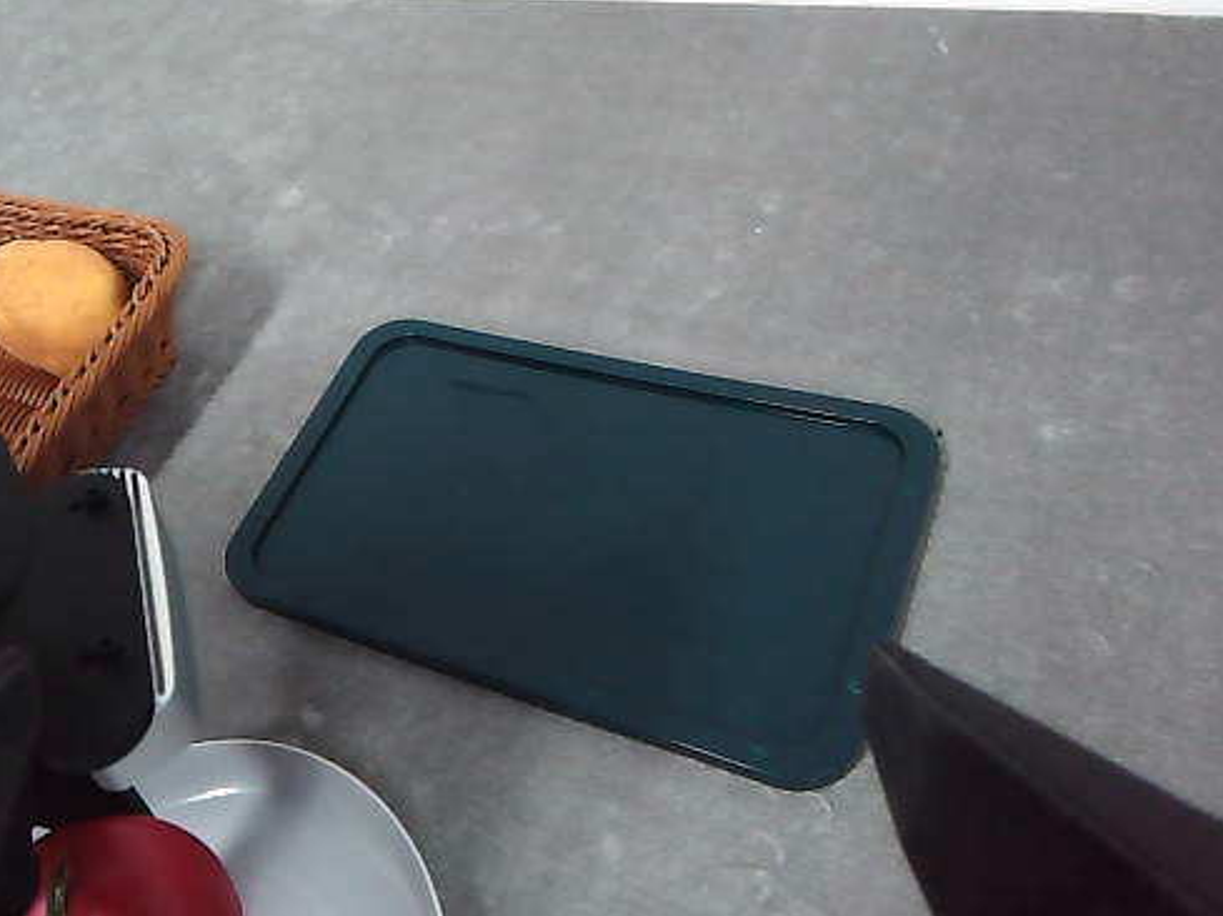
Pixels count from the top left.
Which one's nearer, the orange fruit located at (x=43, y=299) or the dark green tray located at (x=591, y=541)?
the dark green tray
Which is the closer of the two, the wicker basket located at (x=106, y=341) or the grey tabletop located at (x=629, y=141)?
the wicker basket
